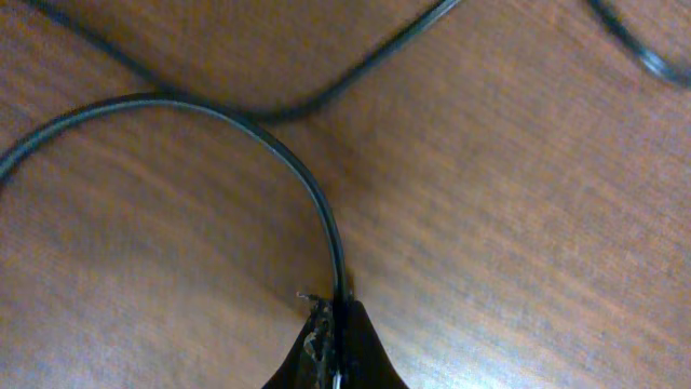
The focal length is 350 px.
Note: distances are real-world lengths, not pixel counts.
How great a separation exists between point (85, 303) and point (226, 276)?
4.2 centimetres

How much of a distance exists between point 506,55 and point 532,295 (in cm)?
6.7

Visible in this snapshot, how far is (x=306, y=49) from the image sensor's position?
94 millimetres

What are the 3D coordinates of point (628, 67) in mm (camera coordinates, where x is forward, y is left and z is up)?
(94, -76, 34)

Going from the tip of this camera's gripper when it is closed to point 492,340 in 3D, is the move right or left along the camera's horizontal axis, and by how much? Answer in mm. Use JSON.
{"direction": "right", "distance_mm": 43}

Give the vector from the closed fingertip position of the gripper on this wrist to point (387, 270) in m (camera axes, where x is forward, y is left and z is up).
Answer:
(0.003, -0.012, 0.013)

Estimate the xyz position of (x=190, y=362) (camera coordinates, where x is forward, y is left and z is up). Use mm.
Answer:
(101, 45, -49)

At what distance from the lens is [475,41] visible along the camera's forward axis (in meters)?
0.09

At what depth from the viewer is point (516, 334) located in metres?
0.10

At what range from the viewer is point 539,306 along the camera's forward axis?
9.9 cm

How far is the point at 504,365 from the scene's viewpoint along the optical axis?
10.1 centimetres

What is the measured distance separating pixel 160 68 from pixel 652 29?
5.21 inches

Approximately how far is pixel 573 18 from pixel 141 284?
0.14 metres

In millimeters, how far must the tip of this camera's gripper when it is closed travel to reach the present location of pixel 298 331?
15

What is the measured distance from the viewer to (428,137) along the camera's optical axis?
0.10 m

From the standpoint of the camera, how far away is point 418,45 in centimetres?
9.3

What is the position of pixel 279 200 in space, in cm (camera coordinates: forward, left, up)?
(9.7, 1.9, -0.1)

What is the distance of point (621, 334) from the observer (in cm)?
10.0

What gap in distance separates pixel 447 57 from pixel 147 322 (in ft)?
0.37

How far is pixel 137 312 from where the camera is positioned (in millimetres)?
100

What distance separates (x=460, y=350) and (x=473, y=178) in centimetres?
4.9
